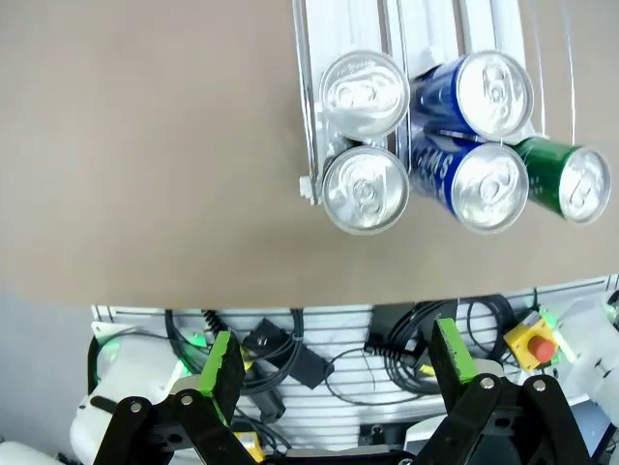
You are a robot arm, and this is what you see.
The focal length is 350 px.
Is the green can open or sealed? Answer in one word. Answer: Sealed
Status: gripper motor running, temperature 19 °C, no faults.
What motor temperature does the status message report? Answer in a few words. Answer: 19 °C
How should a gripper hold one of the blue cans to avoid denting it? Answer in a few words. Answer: Gently, around its sides
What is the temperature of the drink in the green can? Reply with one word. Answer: Unknown
Please report the distance between the lens and the silver can tops @ (367, 189). (in metres) Answer: ~0.205 m
